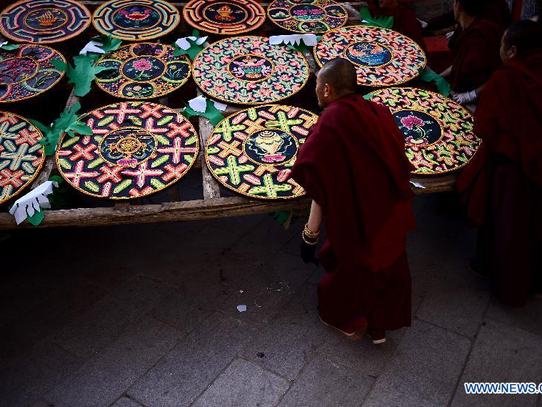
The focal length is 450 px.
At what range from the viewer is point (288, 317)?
10.3ft

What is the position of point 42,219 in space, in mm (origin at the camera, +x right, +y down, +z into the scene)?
(-1395, 100, 2708)

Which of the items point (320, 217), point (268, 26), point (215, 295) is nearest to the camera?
point (320, 217)

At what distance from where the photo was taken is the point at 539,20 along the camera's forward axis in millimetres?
3177

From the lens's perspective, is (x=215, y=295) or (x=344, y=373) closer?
(x=344, y=373)

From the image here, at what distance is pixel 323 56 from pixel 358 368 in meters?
2.63

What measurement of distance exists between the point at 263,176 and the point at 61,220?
1294 millimetres

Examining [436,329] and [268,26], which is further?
[268,26]

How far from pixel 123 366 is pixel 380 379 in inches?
61.8

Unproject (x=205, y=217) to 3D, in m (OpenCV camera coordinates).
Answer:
(-0.42, 0.09, 2.86)

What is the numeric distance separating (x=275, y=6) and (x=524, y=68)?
2.72 m

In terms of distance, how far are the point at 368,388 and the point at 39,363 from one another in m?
2.03

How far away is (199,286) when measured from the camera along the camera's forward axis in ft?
11.2

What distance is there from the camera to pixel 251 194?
9.14 feet

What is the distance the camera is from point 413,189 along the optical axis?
9.73 feet

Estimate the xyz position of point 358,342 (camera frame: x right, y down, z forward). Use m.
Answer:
(0.56, 0.90, 2.95)

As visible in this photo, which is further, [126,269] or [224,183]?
[126,269]

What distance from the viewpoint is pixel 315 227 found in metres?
2.65

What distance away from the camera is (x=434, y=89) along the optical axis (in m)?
4.01

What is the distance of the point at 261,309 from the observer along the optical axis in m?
3.21

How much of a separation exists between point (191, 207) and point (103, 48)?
2.13 metres

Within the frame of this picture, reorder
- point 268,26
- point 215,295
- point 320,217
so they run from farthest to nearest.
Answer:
point 268,26 → point 215,295 → point 320,217

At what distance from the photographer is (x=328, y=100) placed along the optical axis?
2.47 metres
